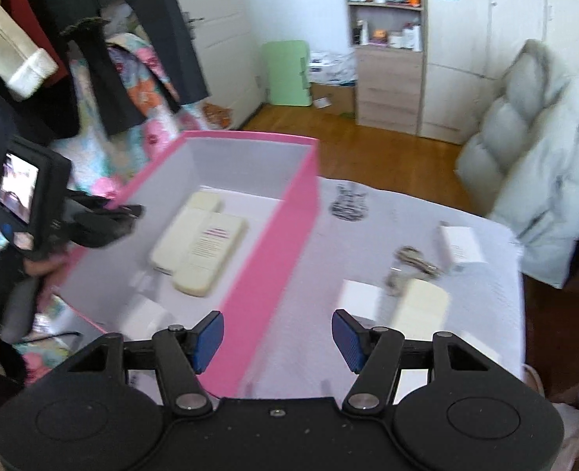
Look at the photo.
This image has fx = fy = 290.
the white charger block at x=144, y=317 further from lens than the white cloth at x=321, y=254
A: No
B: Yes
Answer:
A
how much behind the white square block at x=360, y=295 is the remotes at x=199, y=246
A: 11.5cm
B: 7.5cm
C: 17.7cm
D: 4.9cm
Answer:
B
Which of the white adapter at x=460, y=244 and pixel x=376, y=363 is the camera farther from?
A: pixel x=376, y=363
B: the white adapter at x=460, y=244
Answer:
B
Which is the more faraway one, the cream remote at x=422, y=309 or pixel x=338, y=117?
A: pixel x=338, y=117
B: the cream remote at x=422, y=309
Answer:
A
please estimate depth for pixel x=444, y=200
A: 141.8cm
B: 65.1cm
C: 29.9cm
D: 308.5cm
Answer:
A
